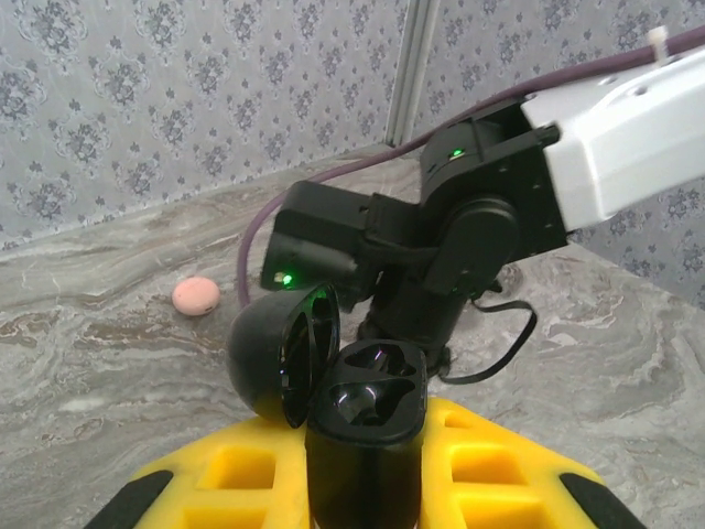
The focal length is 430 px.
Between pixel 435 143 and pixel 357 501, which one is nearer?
pixel 357 501

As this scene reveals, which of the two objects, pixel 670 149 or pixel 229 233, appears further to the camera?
pixel 229 233

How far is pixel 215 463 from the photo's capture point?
0.062 meters

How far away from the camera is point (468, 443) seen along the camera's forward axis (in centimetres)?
6.6

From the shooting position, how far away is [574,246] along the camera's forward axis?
676 mm

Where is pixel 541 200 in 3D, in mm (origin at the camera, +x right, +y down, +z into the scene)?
(85, -29, 192)

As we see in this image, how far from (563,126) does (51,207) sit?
574 mm

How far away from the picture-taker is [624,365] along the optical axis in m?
0.489

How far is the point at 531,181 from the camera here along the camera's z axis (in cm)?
18.7

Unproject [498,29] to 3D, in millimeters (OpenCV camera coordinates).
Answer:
(249, -396, 721)

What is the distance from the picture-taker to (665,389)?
46.9 cm

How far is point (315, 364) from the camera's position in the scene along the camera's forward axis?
0.242ft

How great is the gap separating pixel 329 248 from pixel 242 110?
1.644 ft

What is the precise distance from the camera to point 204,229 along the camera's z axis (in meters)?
0.584

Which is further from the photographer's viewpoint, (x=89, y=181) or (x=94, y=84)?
(x=89, y=181)

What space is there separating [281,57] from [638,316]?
62.3 cm

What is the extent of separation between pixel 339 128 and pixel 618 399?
2.036ft

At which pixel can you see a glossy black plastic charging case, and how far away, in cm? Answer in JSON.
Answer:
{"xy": [364, 452], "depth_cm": 5.9}
